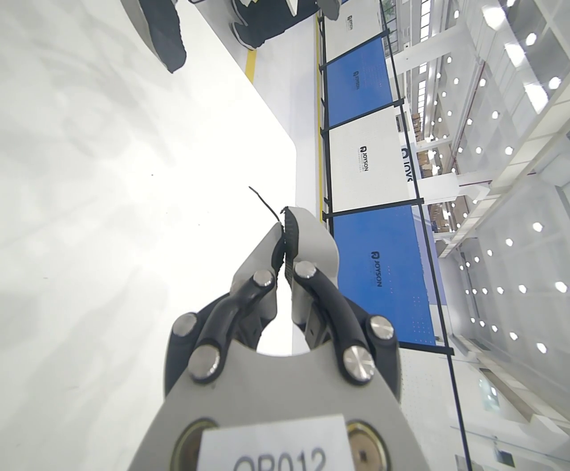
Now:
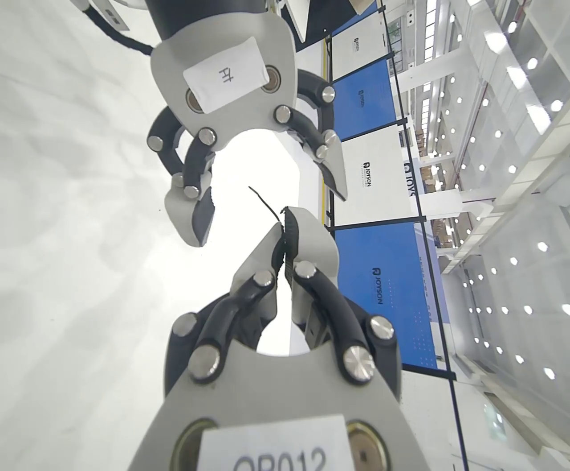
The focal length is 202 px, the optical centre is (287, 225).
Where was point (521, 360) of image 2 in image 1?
[515, 337]
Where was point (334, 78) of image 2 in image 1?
[327, 60]
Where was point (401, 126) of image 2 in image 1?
[398, 109]
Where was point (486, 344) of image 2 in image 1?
[482, 323]
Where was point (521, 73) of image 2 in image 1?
[519, 50]
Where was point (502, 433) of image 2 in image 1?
[496, 404]
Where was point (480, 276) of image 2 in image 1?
[476, 259]
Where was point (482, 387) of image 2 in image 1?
[477, 364]
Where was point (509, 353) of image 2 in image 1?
[504, 331]
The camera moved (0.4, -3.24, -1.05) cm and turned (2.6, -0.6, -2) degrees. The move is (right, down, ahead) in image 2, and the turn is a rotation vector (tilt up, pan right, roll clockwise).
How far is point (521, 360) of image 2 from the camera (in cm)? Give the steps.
Match in image 1: (515, 337)
Lens distortion: small
Corrected for the turn = (515, 337) rotated by (-2.6, 0.6, 2) degrees = (522, 359)
Shift in x = 522 - 521 = 1 px, too small to triangulate
Estimated depth ≈ 440.9 cm
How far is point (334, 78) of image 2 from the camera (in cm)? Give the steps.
Match in image 1: (327, 60)
Lens distortion: small
Corrected for the turn = (327, 60) rotated by (-2.6, 0.6, 2) degrees = (333, 76)
Shift in y = 76 - 78 = -2 px, too small to triangulate
Estimated depth ≈ 343.1 cm
